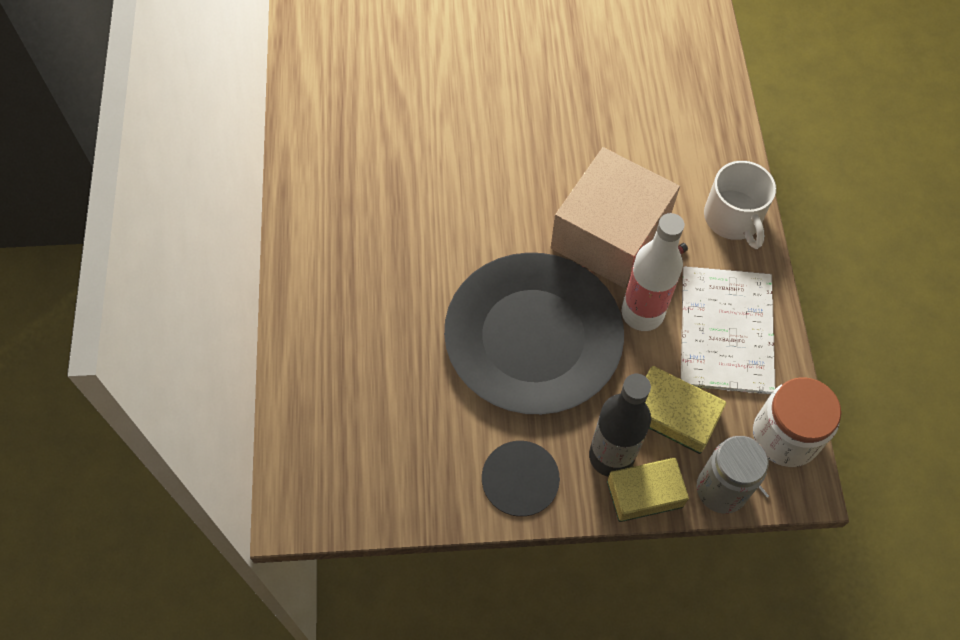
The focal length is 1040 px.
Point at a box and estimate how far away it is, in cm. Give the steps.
Pixel: (612, 215)
Endpoints: (584, 266), (639, 165)
Span in the image = sqrt((639 - 584)^2 + (266 - 165)^2) = 115 px
Real span ≈ 15.9 cm
Distance from the camera = focal length * real span / span in the image = 1040 * 15.9 / 115 = 143.8 cm
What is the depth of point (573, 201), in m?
1.426
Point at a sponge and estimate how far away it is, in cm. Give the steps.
Pixel: (647, 489)
Endpoints: (612, 497), (683, 481)
Span in the image = sqrt((683 - 612)^2 + (497 - 481)^2) = 73 px
Real span ≈ 9.2 cm
Distance from the camera = focal length * real span / span in the image = 1040 * 9.2 / 73 = 131.1 cm
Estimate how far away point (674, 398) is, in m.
1.358
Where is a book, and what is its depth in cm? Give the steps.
Pixel: (727, 330)
Endpoints: (682, 329), (772, 331)
Span in the image = sqrt((772 - 682)^2 + (331 - 329)^2) = 90 px
Real span ≈ 12.3 cm
Distance from the camera = focal length * real span / span in the image = 1040 * 12.3 / 90 = 142.1 cm
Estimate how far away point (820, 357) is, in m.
2.110
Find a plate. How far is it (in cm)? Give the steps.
Pixel: (534, 333)
Endpoints: (444, 333), (623, 333)
Span in the image = 623 - 444 = 179 px
Real span ≈ 24.3 cm
Distance from the camera = focal length * real span / span in the image = 1040 * 24.3 / 179 = 141.2 cm
